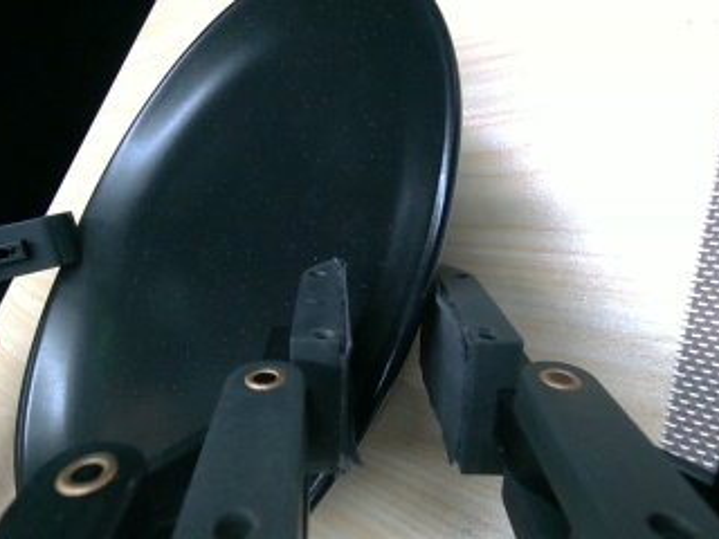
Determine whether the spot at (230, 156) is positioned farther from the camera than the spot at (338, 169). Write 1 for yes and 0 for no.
1
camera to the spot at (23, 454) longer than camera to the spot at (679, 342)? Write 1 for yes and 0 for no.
1
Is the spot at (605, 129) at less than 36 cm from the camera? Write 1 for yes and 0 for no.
1
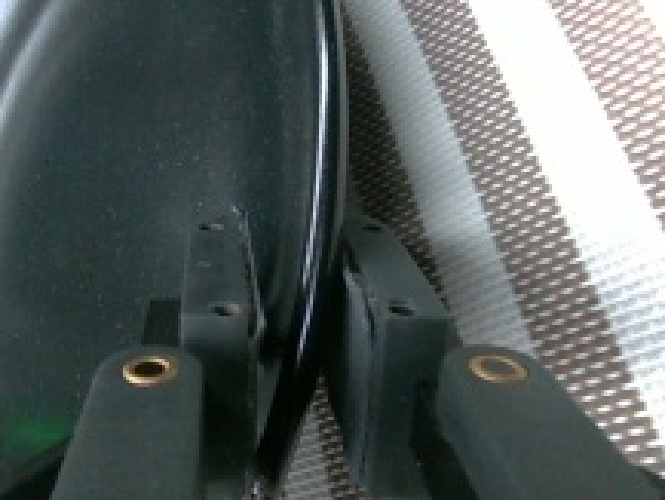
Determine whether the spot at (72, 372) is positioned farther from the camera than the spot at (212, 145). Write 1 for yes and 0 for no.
1
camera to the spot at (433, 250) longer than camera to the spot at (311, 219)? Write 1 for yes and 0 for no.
1
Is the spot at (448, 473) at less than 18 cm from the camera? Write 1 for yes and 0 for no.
1
